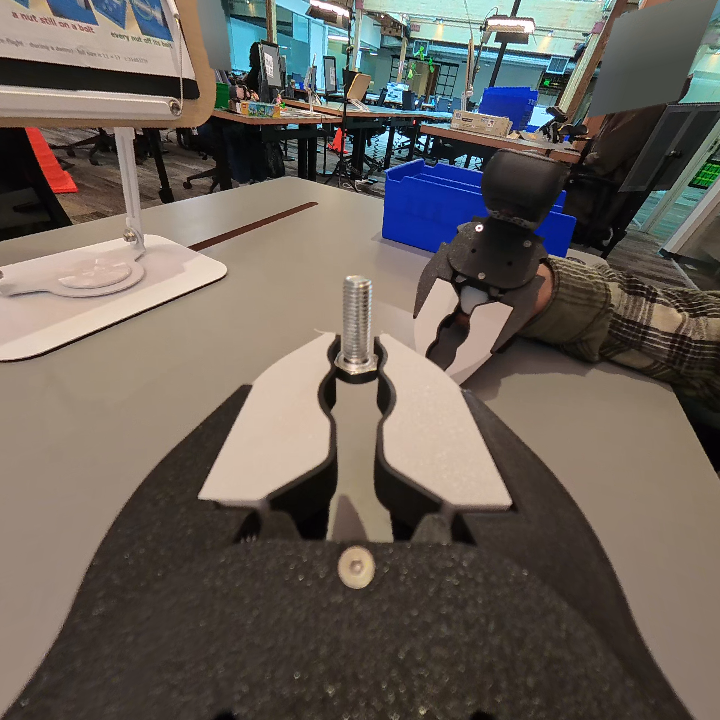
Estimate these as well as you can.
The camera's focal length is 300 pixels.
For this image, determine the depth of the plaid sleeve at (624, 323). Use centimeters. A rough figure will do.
That's 32 centimeters.

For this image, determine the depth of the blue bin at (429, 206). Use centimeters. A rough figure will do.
That's 46 centimeters.

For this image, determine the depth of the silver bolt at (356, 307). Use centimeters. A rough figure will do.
That's 10 centimeters.

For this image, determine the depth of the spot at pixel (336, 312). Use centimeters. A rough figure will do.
That's 34 centimeters.

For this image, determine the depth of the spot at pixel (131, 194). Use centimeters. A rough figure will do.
That's 33 centimeters.

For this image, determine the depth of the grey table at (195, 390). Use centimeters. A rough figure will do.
That's 24 centimeters.

